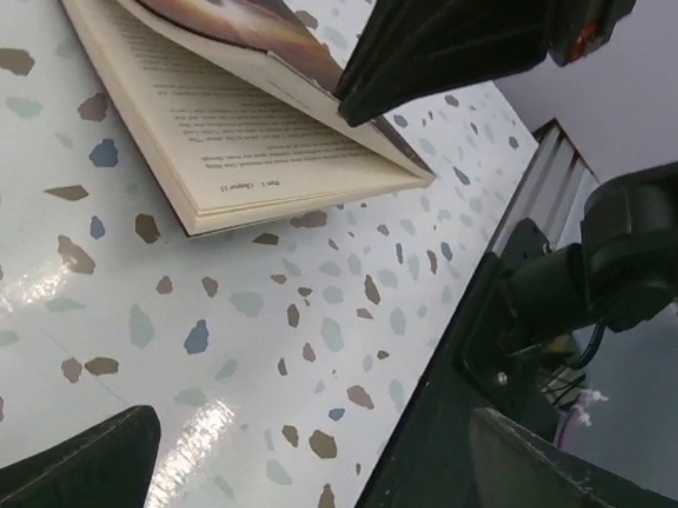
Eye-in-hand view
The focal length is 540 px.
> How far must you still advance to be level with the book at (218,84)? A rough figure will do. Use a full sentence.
Counting only the direction the gripper points, the book at (218,84) is ahead of the jaw tips by 18cm.
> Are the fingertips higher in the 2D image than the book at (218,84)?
No.
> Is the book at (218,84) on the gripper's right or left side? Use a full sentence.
The book at (218,84) lies to the gripper's left.
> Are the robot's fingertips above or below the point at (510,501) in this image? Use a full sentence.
In the image, the robot's fingertips are above the point at (510,501).
